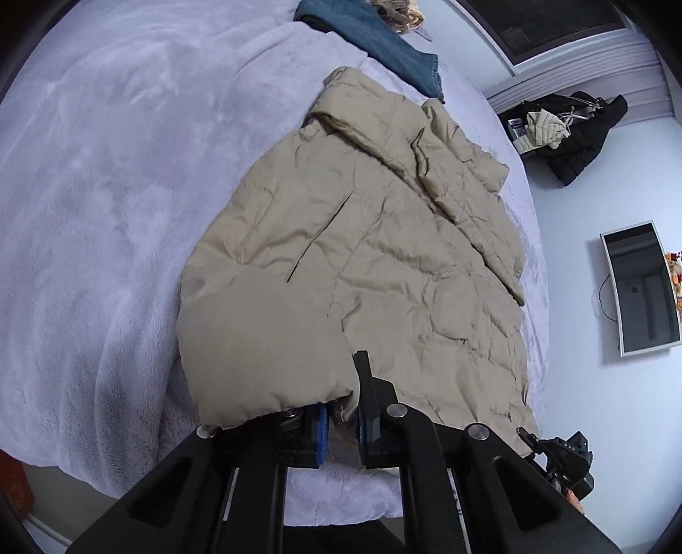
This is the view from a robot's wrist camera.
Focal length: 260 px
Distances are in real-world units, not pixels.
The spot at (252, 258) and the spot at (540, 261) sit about 91.2 cm from each other.
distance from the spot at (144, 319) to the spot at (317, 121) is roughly 25.0 cm
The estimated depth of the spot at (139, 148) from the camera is 13.8 cm.
